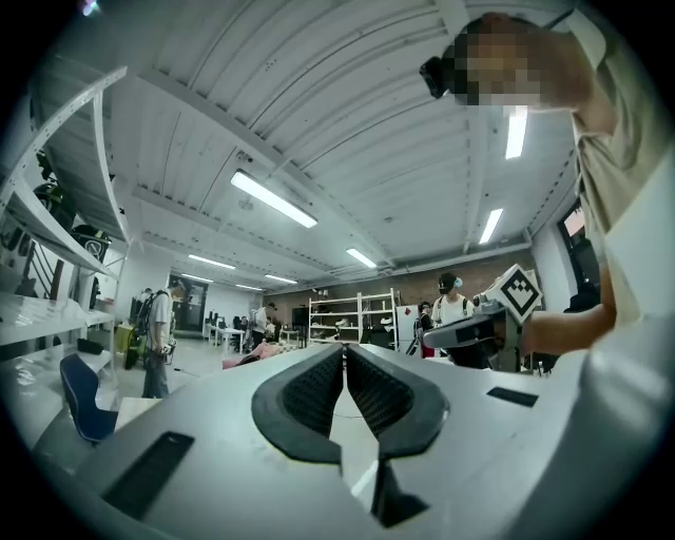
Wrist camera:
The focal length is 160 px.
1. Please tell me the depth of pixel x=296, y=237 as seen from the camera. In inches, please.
130.7 in
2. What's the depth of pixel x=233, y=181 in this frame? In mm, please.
1361 mm
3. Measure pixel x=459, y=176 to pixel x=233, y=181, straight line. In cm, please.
271.7 cm
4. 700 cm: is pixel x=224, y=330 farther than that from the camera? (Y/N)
N
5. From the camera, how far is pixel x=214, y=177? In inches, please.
64.7 in
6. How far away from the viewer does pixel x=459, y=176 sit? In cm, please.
164.7 cm
